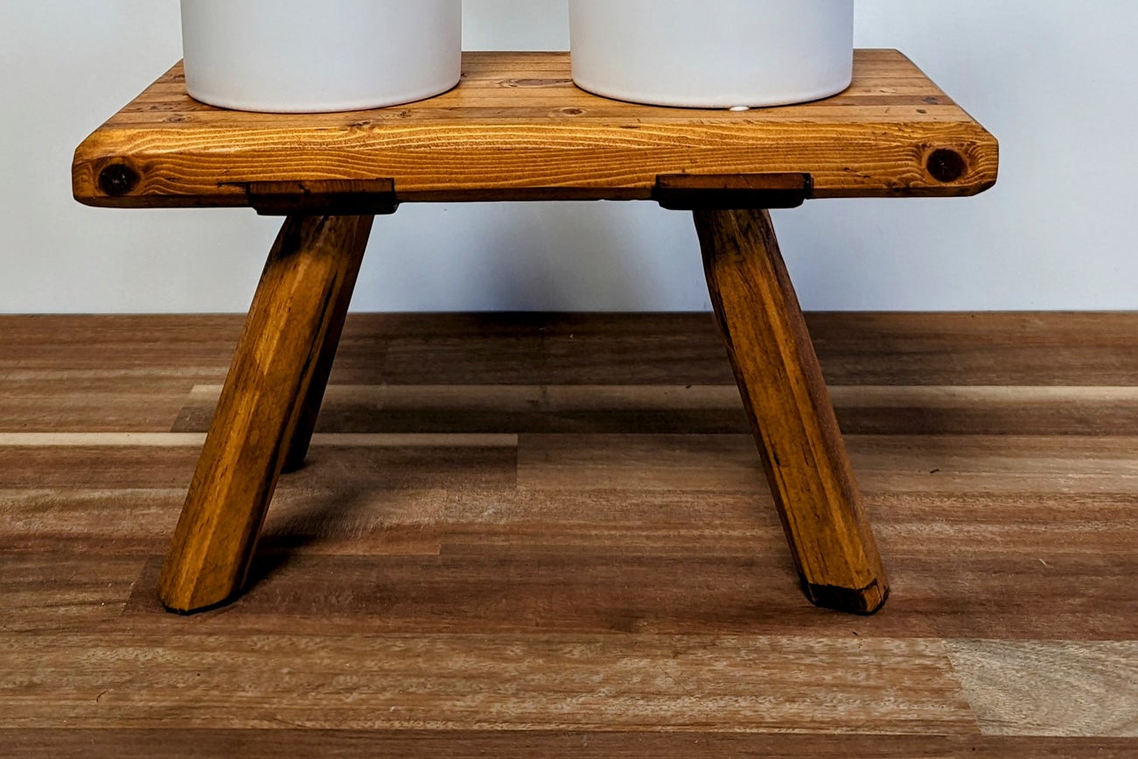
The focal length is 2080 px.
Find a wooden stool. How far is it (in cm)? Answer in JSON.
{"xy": [527, 158], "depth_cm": 85.5}
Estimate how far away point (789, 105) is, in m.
0.889
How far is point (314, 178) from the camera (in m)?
0.857
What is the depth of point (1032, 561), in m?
0.927
